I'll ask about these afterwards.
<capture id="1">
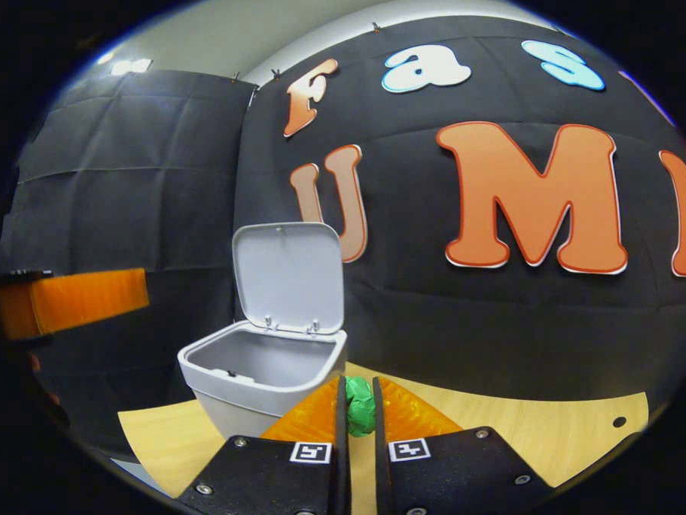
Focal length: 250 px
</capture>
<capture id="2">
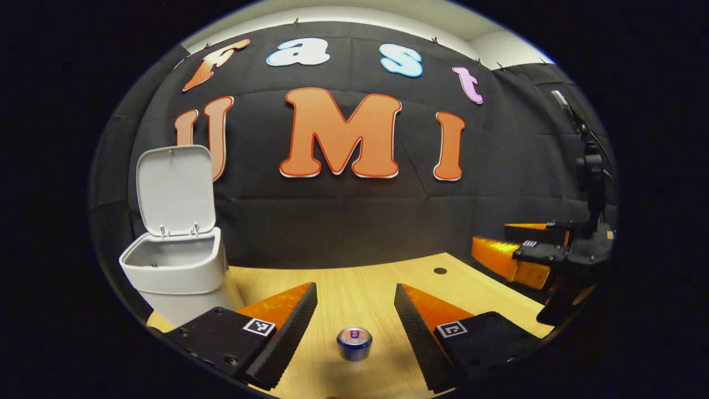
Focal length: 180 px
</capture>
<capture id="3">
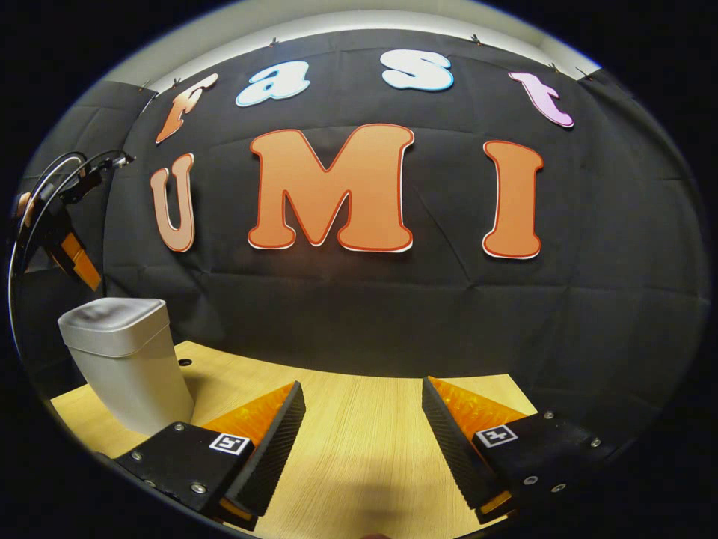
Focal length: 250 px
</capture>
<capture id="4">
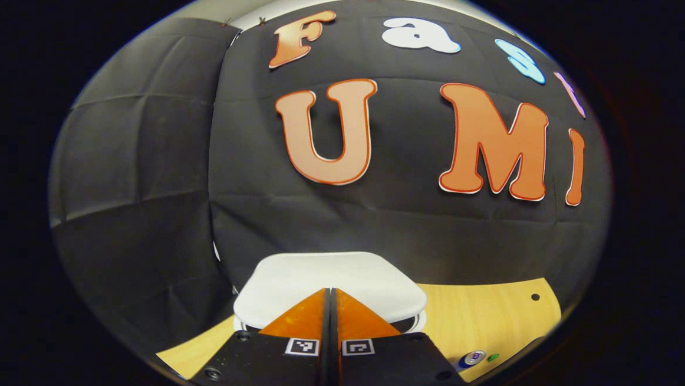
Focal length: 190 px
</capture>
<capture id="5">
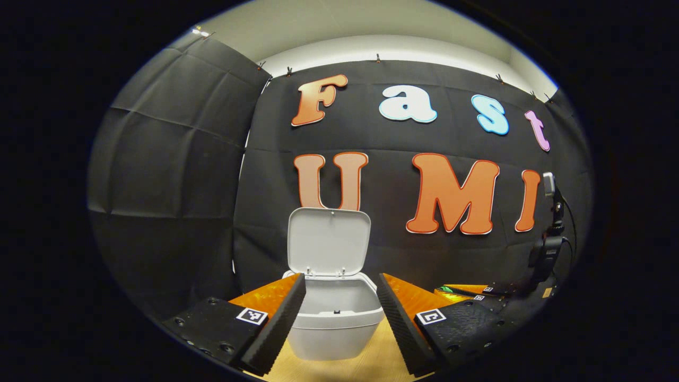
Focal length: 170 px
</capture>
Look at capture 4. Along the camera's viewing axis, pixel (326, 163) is 558 mm out.
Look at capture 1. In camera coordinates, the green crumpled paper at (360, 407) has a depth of 102 mm.
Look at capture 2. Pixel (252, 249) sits 579 mm from the camera.
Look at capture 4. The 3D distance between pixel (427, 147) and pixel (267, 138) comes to 513 mm.
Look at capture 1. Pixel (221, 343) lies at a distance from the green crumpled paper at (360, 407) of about 337 mm.
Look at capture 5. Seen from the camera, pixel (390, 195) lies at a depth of 637 mm.
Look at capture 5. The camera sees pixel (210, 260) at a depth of 624 mm.
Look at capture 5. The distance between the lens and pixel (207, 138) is 591 mm.
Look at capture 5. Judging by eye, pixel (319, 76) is 796 mm from the camera.
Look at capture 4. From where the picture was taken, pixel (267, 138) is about 599 mm away.
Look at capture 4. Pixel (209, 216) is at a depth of 688 mm.
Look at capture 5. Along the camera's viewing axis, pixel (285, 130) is 826 mm out.
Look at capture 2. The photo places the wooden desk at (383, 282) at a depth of 553 mm.
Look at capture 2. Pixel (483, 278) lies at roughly 493 mm from the camera.
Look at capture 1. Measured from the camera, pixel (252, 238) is 388 mm away.
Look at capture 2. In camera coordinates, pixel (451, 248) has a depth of 718 mm.
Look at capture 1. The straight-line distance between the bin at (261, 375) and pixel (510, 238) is 556 mm.
